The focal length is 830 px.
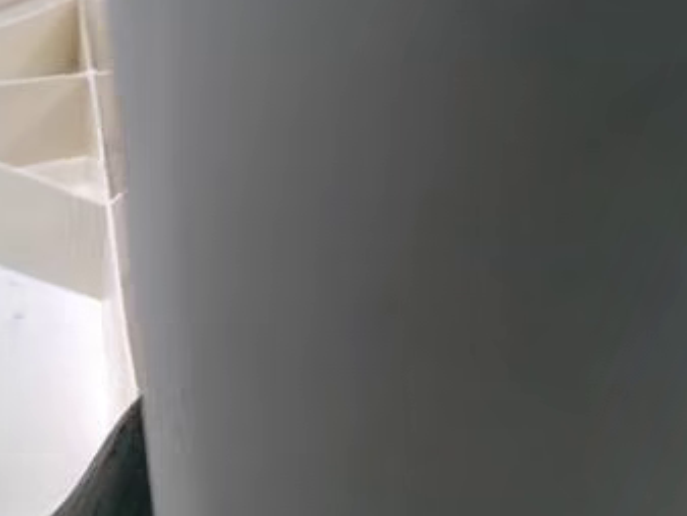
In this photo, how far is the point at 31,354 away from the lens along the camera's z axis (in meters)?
0.214

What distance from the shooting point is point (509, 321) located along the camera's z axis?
0.051 m

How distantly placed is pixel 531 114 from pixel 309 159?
1.3 cm

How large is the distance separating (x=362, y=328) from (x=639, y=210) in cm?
1.8

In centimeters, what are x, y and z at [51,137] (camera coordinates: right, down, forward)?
(-10.2, -4.2, 28.6)

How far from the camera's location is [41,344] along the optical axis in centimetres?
21.8

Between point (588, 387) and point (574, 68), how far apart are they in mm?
20

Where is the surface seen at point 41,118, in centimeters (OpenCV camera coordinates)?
(-10.5, -4.8, 28.2)

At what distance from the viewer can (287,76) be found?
50mm

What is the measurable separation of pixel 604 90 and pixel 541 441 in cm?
2.3

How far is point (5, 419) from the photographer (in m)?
0.191

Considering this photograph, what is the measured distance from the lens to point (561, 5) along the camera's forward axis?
45 mm

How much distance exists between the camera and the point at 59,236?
0.234 meters

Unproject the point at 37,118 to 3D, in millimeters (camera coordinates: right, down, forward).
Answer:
(-106, -48, 282)

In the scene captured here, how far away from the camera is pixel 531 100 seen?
0.047 metres

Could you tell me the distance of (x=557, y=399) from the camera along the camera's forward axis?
53 millimetres

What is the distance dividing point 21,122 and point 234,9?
0.826 ft
